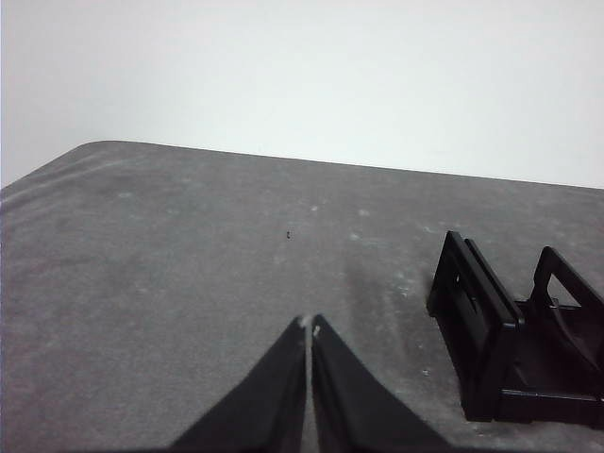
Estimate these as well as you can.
In camera coordinates, the spot at pixel (575,393) has a depth of 30.4 cm.
The estimated depth of the spot at pixel (327,57) from the camera is 64.4 cm.
Measured in 3D, the distance from the spot at pixel (575,393) to the spot at pixel (327,57) is 52.9 cm.
